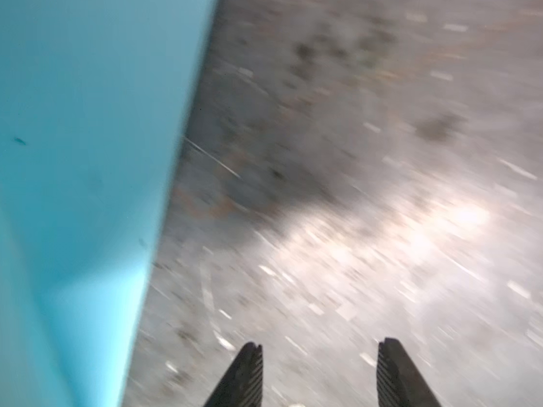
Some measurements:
Between the surface at (487, 269) and the surface at (179, 309), which is further from where the shot was taken?
surface at (179, 309)
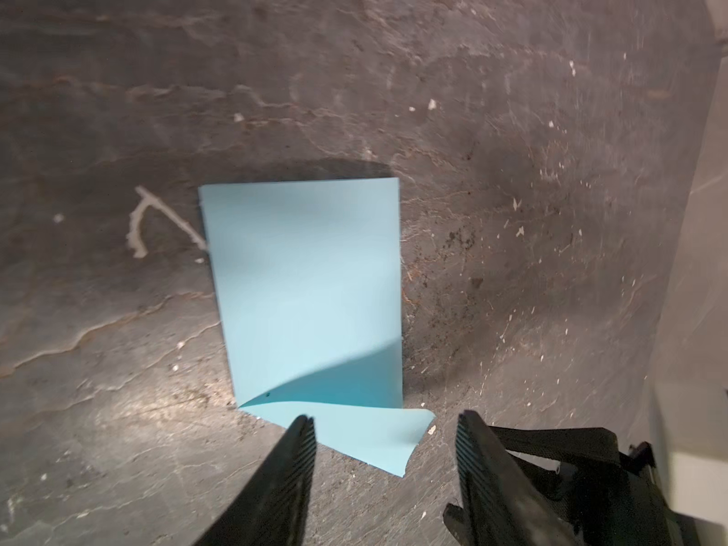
Between the surface at (427, 381) and the surface at (79, 246), which is further from where the shot was taken?
surface at (427, 381)
